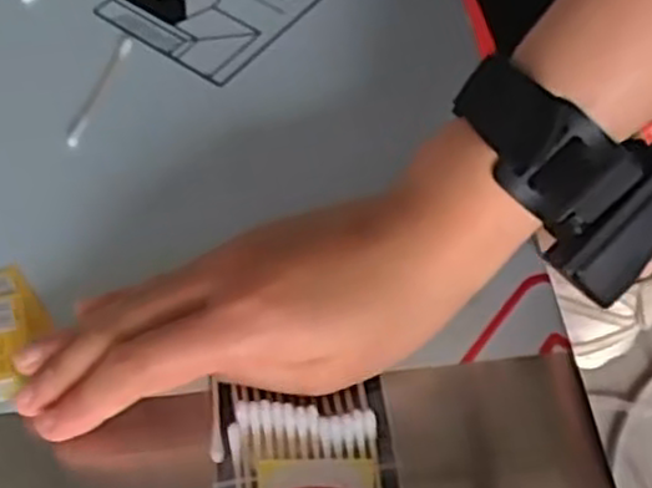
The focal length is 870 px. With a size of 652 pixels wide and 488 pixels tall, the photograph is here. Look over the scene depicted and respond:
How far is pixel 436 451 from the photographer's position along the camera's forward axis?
0.993 ft

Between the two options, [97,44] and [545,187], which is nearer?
[545,187]

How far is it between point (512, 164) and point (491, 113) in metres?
0.02

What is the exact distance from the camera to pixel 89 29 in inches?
17.40

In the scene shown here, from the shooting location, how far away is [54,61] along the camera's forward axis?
427 mm

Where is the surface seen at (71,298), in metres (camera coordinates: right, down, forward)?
(-0.101, 0.022, 0.344)

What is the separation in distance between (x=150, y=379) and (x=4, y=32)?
241mm

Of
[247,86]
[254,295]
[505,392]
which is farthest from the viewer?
[247,86]

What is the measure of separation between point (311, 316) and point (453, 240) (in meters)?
0.05

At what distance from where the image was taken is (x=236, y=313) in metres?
0.28

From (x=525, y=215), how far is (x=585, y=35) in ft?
0.20

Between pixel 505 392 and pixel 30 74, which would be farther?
pixel 30 74

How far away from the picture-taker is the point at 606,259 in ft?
1.04

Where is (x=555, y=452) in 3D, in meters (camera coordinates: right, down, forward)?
(0.079, 0.072, 0.304)

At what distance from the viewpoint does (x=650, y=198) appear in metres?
0.31

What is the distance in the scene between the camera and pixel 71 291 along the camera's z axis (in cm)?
34.6

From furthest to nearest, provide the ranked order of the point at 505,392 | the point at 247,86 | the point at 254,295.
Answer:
the point at 247,86
the point at 505,392
the point at 254,295

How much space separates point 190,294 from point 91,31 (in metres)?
0.20

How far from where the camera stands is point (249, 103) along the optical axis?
41.6cm

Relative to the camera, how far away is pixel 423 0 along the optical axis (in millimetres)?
453

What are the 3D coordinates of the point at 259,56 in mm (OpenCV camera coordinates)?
(-33, -92, 429)

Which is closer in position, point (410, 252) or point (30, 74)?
point (410, 252)
